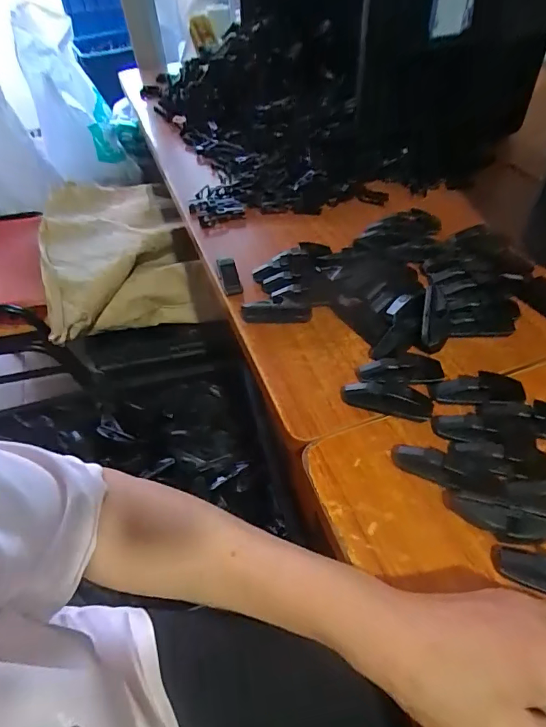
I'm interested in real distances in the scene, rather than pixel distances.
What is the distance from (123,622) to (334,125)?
0.709 metres

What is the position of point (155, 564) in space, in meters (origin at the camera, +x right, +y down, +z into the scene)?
(-0.076, 0.130, 0.289)

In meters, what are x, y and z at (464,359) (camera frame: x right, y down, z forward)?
(0.182, -0.004, 0.425)

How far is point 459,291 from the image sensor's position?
1.570ft

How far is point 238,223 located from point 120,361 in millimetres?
420

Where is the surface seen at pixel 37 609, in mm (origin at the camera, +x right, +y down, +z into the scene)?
(-141, 147, 267)

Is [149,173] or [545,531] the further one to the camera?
[149,173]

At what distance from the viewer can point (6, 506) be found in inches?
9.17

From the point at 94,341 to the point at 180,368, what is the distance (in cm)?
19.1

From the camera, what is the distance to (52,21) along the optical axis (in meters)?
1.167

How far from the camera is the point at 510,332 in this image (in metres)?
0.440

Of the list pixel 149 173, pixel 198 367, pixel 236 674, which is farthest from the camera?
pixel 149 173

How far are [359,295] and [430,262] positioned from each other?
0.345 ft

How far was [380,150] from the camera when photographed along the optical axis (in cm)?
71.4

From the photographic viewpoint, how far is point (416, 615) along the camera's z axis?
0.234m

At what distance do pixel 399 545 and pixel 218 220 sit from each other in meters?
0.478

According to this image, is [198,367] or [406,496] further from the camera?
[198,367]

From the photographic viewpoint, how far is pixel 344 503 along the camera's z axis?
0.331m

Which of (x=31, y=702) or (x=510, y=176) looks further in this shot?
(x=510, y=176)

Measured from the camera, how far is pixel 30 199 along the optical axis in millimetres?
1013

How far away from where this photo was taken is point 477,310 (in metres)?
0.446

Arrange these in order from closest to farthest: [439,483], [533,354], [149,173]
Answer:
1. [439,483]
2. [533,354]
3. [149,173]

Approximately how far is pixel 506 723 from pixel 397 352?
10.71 inches
